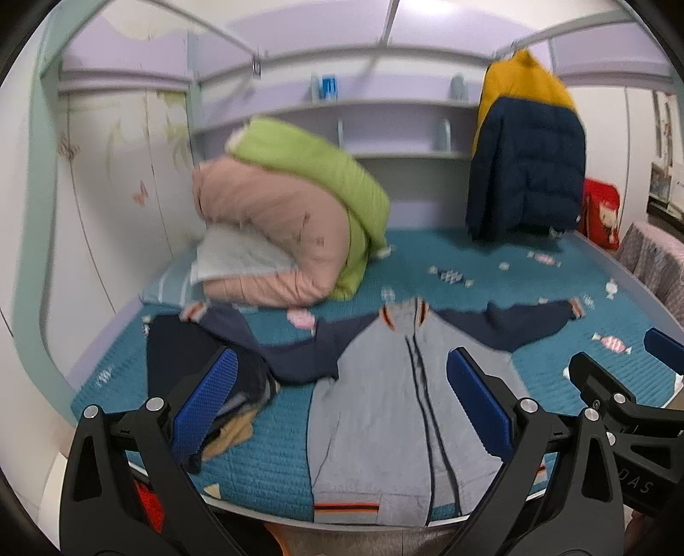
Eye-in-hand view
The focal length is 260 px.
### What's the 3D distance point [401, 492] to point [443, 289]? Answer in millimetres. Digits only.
647

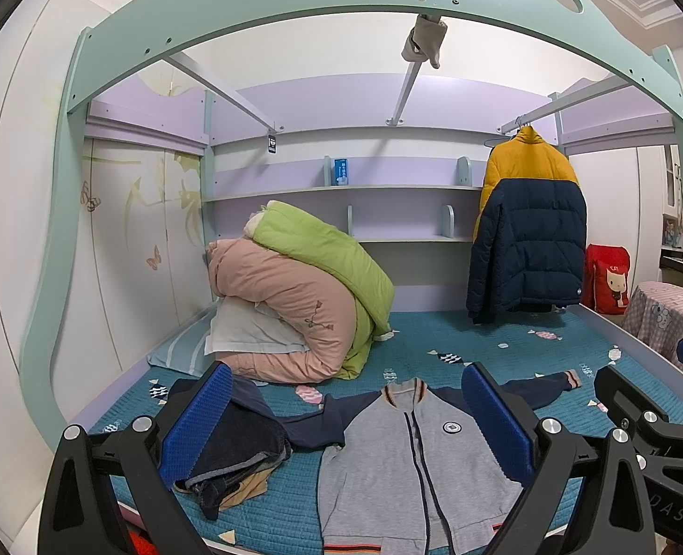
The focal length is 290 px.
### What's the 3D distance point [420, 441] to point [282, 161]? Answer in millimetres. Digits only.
1320

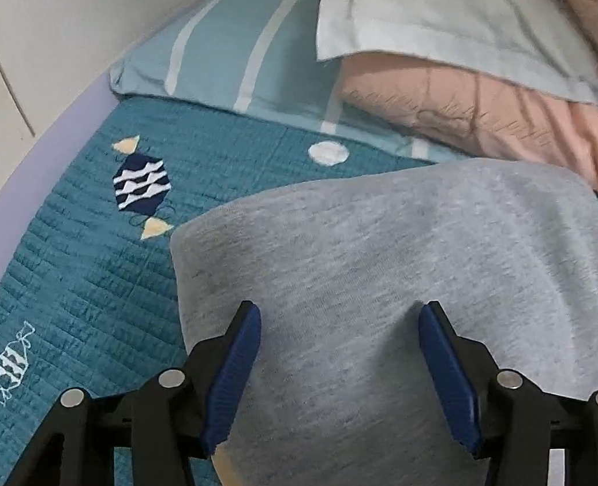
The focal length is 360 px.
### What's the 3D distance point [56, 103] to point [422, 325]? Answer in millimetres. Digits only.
456

